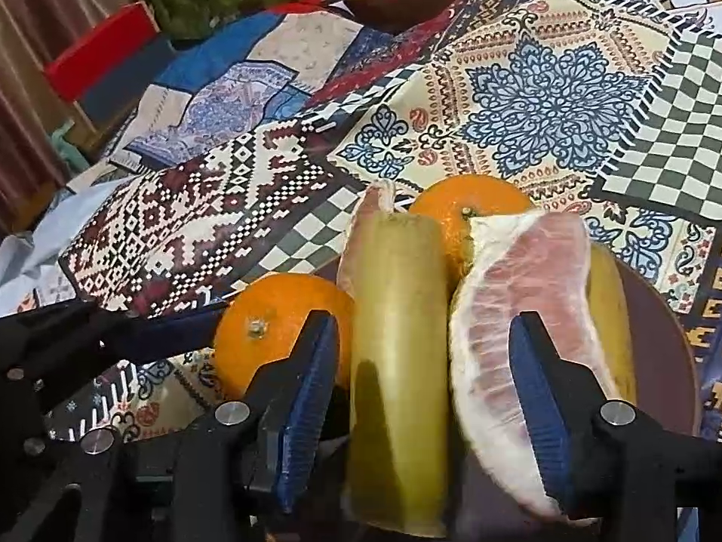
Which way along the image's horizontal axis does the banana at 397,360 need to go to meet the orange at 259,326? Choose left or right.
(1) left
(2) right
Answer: (1) left
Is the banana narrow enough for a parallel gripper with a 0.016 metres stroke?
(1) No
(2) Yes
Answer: (1) No
